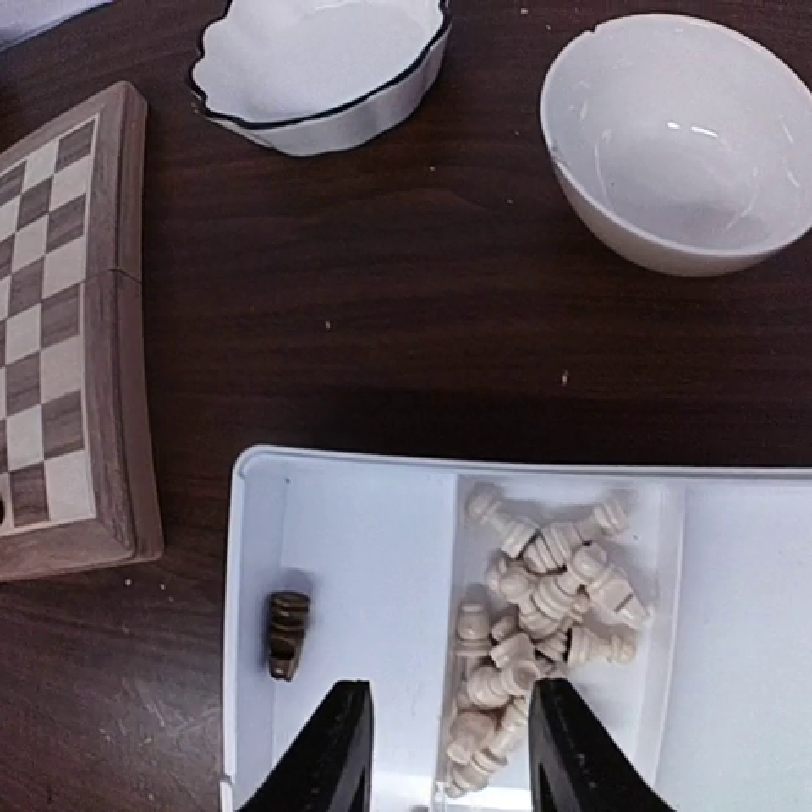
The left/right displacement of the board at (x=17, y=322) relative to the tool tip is 24 cm to the left.
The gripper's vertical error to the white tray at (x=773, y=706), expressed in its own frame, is 11 cm down.
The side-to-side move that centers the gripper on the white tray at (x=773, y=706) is 14 cm to the right.
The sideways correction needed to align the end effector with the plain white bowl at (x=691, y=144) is 11 cm to the right.
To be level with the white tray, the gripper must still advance 6 cm.
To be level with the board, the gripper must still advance 19 cm.
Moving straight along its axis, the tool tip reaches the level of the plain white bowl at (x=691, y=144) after 19 cm.
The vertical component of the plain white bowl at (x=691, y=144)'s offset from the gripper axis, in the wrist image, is 10 cm up.
